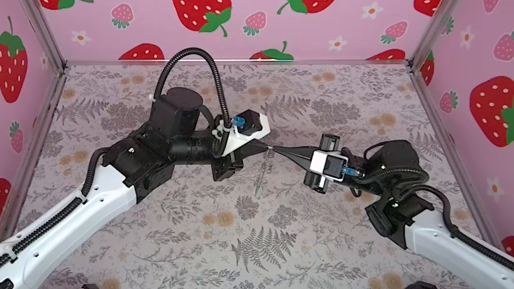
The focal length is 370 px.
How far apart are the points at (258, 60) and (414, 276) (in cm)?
75.0
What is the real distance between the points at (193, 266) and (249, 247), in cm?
13.4
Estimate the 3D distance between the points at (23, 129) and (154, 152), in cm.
69.0
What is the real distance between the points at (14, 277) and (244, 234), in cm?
56.9
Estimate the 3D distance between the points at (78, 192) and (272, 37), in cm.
86.3
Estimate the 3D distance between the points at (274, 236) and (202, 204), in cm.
18.9
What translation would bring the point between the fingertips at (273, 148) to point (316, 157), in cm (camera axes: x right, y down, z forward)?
5.1, 0.2, -10.2
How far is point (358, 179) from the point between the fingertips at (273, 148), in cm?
16.3
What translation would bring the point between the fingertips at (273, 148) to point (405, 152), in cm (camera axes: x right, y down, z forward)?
19.4, -0.5, -9.0
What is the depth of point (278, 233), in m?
0.886
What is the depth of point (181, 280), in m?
0.820
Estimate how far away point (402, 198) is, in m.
0.628
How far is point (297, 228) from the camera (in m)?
0.895
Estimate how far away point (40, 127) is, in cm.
113.9
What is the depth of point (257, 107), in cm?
113.9
